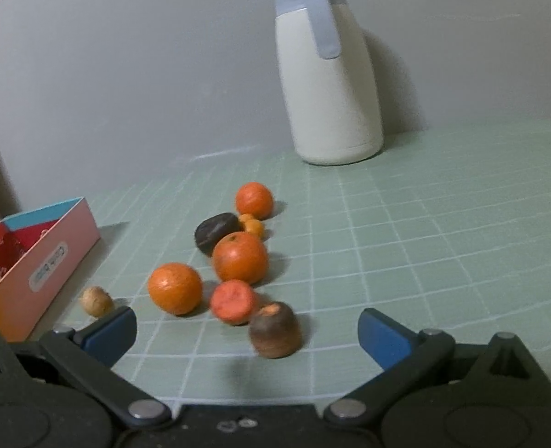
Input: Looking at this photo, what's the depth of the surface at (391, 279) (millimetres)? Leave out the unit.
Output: 233
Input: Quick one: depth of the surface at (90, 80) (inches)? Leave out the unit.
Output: 22.0
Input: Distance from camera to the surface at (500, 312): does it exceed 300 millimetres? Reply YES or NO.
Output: NO
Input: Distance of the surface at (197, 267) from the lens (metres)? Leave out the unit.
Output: 0.301
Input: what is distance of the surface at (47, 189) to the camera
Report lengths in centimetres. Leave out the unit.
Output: 68.3
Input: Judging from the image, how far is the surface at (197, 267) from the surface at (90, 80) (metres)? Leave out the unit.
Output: 0.504
